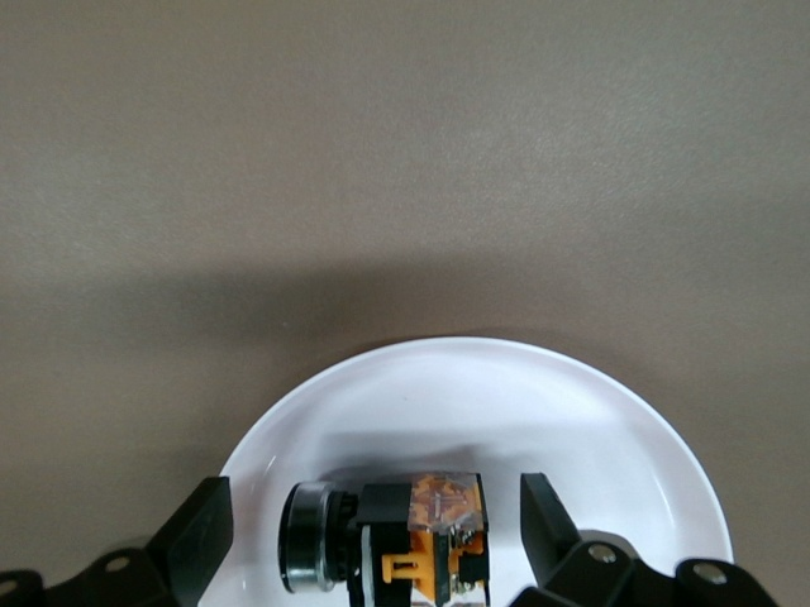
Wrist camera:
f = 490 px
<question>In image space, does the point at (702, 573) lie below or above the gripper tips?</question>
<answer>below</answer>
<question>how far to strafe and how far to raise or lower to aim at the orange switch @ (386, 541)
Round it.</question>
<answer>0 centimetres right, then 1 centimetre down</answer>
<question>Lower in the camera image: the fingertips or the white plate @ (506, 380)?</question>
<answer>the fingertips</answer>
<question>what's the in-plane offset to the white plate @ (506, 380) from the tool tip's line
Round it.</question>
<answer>5 centimetres right, then 3 centimetres up</answer>
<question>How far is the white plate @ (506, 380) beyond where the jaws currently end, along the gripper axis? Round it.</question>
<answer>approx. 1 centimetre</answer>
